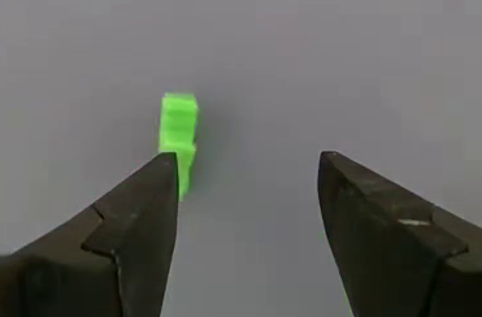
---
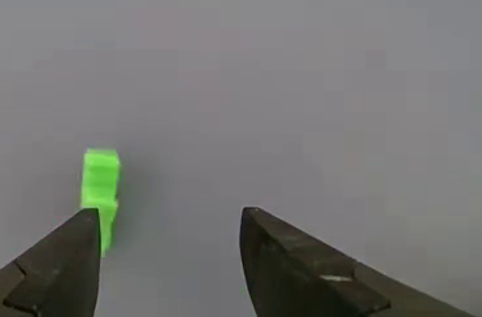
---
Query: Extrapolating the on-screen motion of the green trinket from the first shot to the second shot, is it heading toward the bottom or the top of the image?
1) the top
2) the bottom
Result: 2)
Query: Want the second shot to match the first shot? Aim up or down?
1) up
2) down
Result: 2)
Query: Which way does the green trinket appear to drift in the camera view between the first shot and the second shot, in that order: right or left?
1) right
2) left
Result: 2)
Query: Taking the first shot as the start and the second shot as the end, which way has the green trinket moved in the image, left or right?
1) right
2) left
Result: 2)
